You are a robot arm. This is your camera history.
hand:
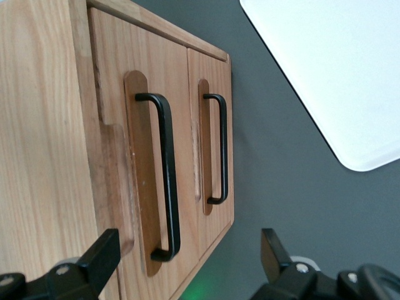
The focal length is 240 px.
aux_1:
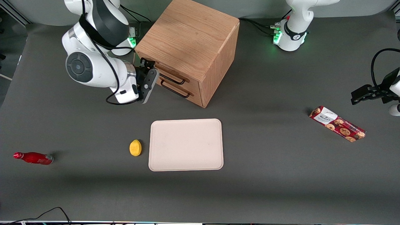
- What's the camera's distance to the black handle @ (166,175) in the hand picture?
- ~8.9 inches
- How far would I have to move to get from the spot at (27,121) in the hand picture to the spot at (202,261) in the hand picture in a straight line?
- ~11.9 inches
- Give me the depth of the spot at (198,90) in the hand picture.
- ~13.6 inches
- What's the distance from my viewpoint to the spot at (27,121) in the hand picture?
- ~8.3 inches
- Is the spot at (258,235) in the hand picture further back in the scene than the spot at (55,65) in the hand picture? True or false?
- True
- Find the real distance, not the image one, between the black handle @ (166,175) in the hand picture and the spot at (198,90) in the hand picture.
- ~6.5 inches
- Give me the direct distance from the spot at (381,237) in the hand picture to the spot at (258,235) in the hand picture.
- ~8.3 inches
